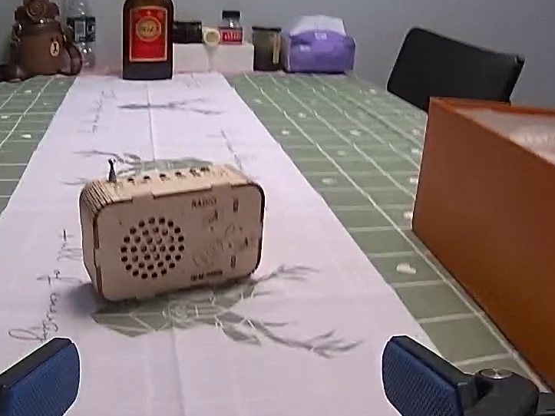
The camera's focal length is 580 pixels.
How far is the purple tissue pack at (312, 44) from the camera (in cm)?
126.8
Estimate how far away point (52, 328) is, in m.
0.331
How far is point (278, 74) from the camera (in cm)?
118.9
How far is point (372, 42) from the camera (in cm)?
129.6
